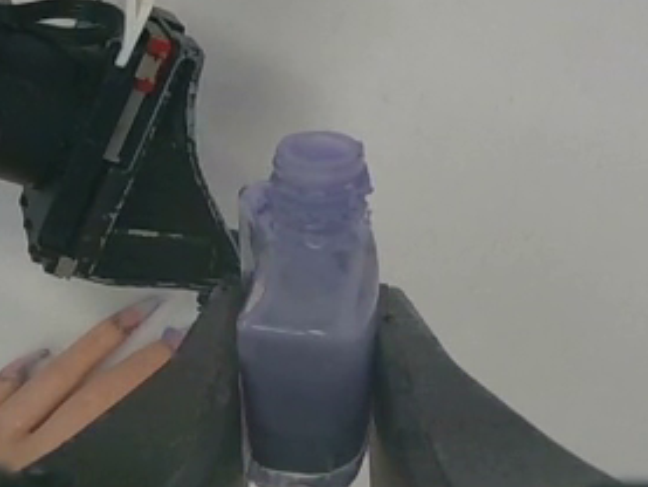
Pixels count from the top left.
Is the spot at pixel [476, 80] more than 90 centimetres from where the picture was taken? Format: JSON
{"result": false}

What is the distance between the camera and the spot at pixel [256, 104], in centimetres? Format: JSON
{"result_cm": 47.6}

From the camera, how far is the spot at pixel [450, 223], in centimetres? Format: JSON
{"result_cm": 44.3}

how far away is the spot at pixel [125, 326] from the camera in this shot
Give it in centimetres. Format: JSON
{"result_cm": 41.9}

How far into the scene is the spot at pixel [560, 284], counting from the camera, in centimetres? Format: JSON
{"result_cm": 42.7}

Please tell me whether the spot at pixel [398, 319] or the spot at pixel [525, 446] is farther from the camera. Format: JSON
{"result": "spot at pixel [398, 319]"}

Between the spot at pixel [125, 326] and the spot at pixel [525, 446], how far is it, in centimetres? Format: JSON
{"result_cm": 35.1}

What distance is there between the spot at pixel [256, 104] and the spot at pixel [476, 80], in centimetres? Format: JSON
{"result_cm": 11.6}

